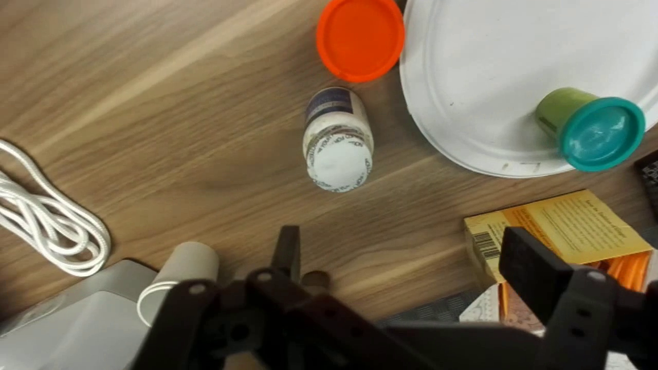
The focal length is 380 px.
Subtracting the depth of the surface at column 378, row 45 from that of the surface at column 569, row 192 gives 11.9 cm.
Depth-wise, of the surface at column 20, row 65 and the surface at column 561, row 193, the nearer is the surface at column 20, row 65.
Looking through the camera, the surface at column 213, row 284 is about 11.1 cm away.
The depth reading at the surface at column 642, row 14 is 25.9 cm.
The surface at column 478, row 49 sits 27.1 cm from the camera.
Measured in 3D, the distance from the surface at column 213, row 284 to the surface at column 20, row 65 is 27.6 cm.
